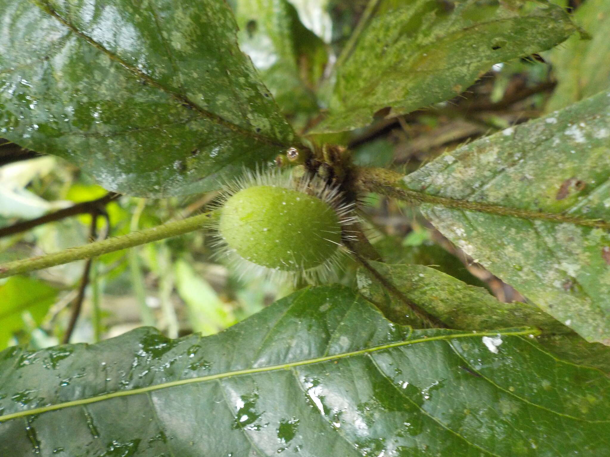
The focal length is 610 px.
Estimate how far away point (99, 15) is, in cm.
10.9
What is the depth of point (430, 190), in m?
0.11
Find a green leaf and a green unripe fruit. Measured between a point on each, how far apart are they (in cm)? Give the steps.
Green leaf: at (447, 300), depth: about 11.0 cm
Green unripe fruit: at (279, 227), depth: about 10.9 cm
Gap in the image plane: about 3.3 cm
Depth gap = 11.0 - 10.9 = 0.1 cm
Distance = sqrt(gap in the image plane^2 + depth gap^2) = sqrt(3.3^2 + 0.1^2) = 3.3 cm
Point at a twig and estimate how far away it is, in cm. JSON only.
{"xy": [83, 284], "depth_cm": 16.8}
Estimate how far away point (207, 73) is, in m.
0.12
